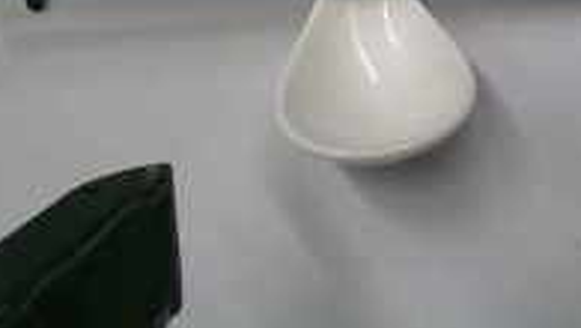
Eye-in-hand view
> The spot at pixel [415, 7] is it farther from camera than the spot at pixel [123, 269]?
yes
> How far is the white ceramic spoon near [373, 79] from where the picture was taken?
143 millimetres
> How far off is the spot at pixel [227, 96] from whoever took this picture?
167 millimetres
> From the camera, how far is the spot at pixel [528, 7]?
156 millimetres
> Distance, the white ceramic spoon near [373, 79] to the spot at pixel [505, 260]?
49 millimetres
